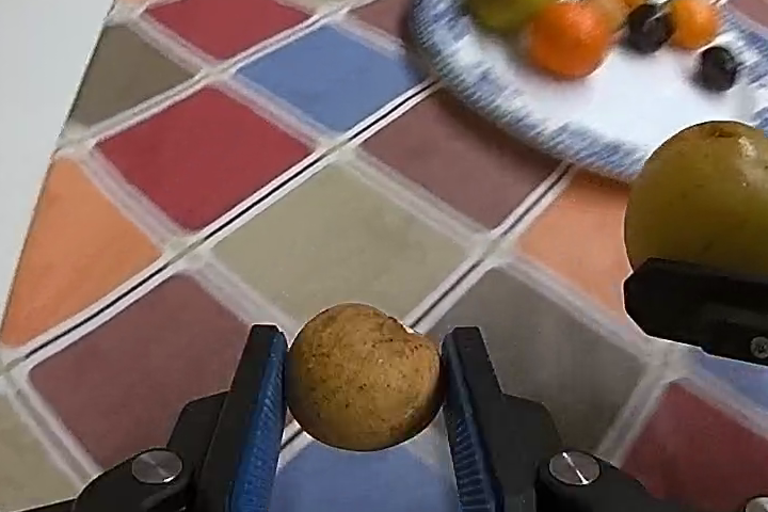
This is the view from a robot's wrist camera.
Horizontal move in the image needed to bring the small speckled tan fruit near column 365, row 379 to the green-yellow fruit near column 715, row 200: right.
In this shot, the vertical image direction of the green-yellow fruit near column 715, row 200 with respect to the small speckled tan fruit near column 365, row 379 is up.
